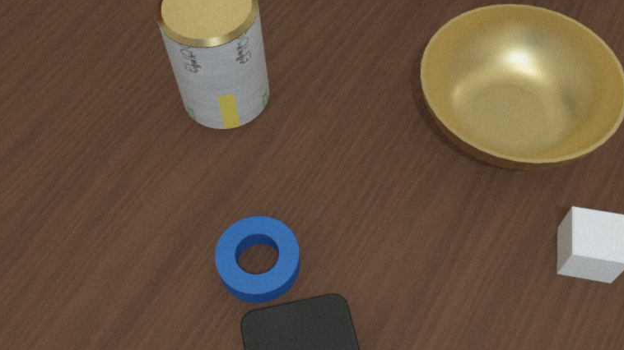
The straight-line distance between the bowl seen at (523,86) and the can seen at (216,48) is 26.6 cm.
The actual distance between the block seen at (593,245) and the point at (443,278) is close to 10.3 cm.
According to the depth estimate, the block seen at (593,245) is 44.9 cm from the camera.
